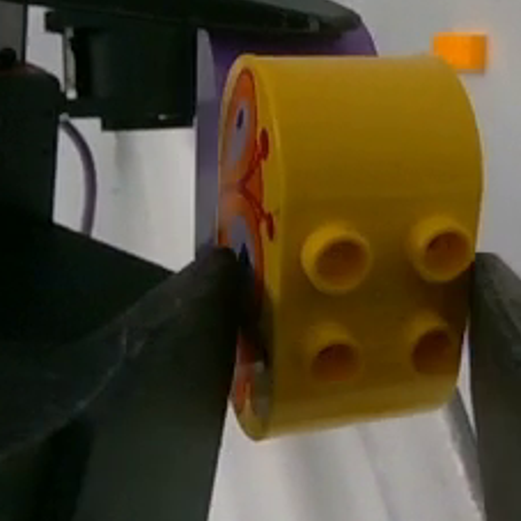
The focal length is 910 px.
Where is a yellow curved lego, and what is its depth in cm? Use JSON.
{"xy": [352, 154], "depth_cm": 12.6}
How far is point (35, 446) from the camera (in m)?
0.070
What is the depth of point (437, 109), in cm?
13.3
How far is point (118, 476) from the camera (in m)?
0.088
